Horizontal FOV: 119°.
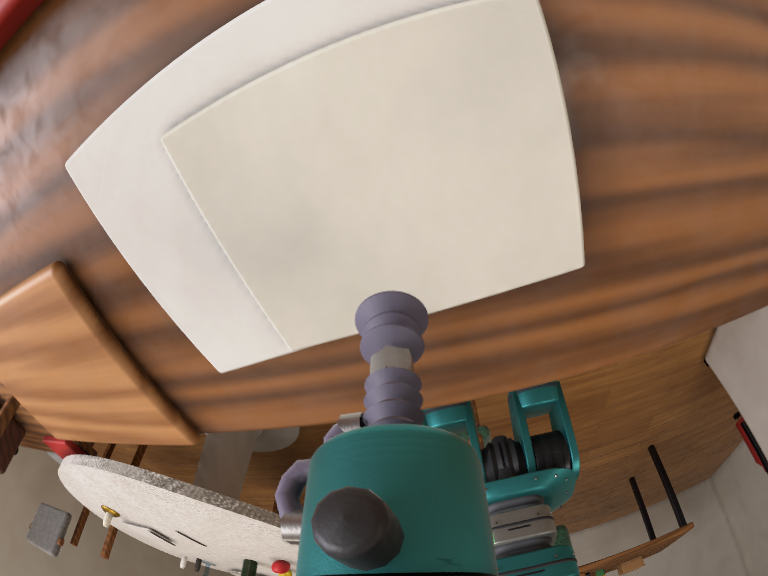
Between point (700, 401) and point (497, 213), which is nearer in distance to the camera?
point (497, 213)

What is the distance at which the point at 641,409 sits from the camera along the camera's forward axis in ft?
6.167

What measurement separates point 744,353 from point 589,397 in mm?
932

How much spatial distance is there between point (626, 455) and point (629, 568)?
3.007ft

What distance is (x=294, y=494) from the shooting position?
78 millimetres

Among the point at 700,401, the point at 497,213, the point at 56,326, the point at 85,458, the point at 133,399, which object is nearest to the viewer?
the point at 497,213

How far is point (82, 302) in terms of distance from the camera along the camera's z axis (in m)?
0.234

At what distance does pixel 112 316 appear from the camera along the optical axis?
25.6cm

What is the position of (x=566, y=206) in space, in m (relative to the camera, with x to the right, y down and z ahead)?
(0.099, -0.044, 0.180)

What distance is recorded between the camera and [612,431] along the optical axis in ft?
6.570

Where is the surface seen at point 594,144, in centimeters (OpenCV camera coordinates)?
(12.3, -8.4, 17.9)

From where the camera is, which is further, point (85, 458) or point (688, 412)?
point (688, 412)

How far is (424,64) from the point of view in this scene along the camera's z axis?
0.142 meters

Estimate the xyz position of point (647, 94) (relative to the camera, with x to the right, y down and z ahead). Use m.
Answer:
(0.156, -0.114, 0.158)

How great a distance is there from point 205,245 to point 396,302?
14.5 centimetres

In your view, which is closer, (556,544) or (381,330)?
(381,330)

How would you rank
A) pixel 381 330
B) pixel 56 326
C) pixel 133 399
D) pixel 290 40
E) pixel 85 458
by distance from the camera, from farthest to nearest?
pixel 85 458 → pixel 133 399 → pixel 56 326 → pixel 290 40 → pixel 381 330

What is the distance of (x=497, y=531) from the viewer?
18.26 inches

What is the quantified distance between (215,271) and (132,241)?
0.207ft

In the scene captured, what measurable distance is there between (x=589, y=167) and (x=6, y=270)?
1.639ft

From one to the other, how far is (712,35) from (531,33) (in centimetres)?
14.8

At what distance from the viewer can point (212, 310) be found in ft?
0.762

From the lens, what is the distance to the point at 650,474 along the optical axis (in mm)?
2596
